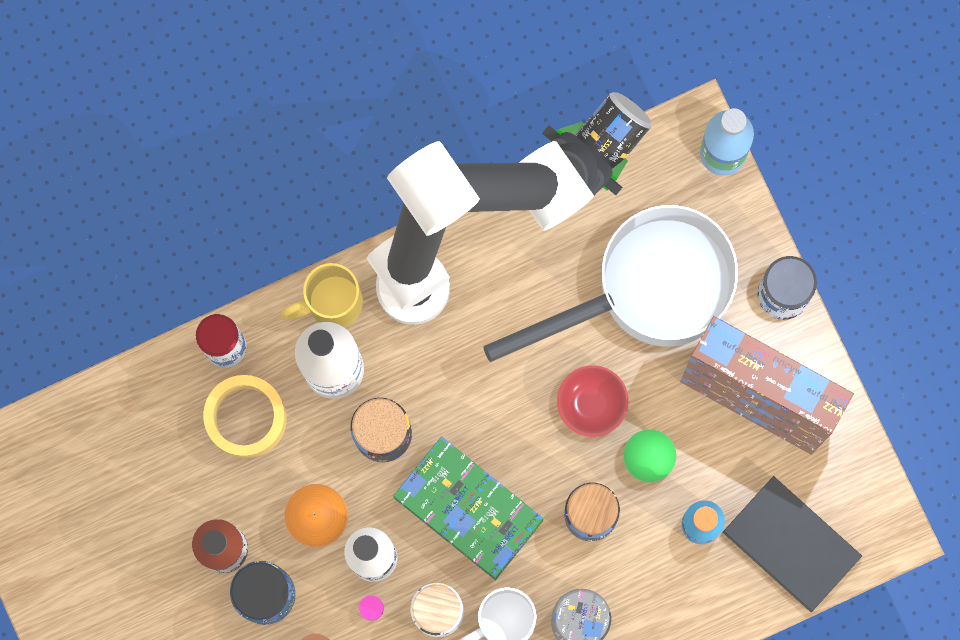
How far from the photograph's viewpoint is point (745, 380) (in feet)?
13.671

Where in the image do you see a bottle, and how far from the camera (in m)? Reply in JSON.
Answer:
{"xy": [220, 546], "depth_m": 4.316}

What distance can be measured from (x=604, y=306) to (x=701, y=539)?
1.027 ft

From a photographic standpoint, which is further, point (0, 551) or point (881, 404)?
point (881, 404)

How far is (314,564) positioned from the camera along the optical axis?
4.451m

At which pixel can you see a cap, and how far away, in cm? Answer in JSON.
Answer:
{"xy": [371, 608], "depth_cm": 442.0}

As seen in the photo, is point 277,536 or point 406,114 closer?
point 277,536

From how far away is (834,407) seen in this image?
4162mm

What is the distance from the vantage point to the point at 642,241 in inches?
176.80

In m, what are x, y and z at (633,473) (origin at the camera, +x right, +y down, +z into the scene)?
(0.192, 0.192, 4.414)

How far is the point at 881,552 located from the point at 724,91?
96.8cm

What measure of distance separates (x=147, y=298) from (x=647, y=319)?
0.961 metres

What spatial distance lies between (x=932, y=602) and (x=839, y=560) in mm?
696

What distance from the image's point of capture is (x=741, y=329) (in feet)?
14.697

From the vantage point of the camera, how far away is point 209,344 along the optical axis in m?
4.351

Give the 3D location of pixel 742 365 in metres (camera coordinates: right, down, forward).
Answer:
(0.310, 0.054, 4.169)

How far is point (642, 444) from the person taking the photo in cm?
440.0

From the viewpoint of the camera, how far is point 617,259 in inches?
176.71
